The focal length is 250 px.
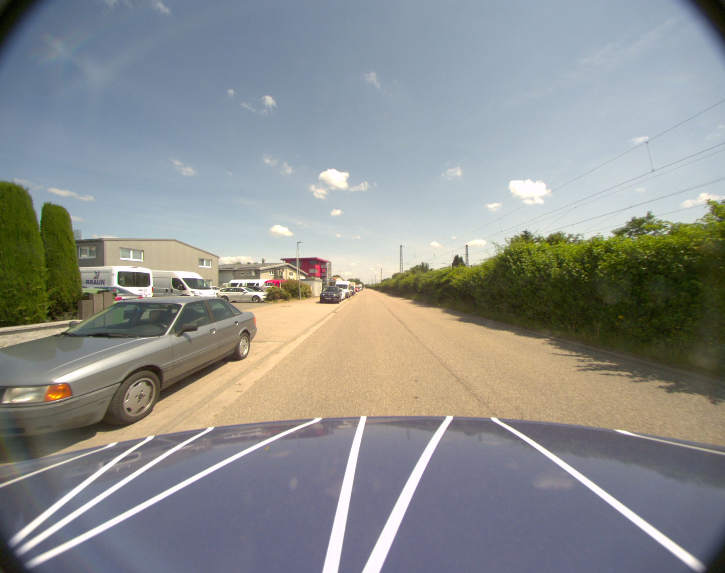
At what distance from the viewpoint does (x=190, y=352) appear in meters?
3.82

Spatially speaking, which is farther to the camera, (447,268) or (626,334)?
(447,268)

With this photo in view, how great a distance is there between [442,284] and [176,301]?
1808 cm

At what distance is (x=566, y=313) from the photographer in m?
7.20

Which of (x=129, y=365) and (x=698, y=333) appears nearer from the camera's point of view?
(x=129, y=365)

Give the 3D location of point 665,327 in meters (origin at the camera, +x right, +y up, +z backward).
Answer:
(6.19, -0.78, -5.23)

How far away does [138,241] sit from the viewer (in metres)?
28.3

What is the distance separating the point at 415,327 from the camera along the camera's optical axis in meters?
10.1

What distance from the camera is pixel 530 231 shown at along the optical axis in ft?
146

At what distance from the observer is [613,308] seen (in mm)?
5988

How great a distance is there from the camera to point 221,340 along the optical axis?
4.63m

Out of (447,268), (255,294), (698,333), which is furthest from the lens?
(255,294)

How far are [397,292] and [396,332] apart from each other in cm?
3436

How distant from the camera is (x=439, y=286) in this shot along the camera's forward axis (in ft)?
67.1

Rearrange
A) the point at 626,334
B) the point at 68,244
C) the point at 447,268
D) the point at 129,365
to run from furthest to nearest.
the point at 447,268 > the point at 68,244 > the point at 626,334 > the point at 129,365

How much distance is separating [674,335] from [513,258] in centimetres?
542

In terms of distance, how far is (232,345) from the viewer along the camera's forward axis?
5.00 meters

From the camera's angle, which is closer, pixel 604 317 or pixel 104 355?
pixel 104 355

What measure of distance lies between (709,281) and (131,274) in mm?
20605

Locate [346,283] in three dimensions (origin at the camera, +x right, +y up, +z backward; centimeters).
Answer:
(-255, 85, -3640)

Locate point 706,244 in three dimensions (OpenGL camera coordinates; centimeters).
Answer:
(590, 78, -438)

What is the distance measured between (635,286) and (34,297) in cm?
1350

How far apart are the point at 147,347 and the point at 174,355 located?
0.33 metres
